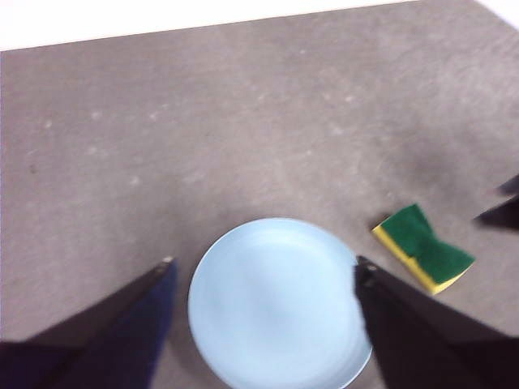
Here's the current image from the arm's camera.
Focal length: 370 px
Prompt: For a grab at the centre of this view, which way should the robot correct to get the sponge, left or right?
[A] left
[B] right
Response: B

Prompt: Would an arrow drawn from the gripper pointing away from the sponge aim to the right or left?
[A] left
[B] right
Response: A

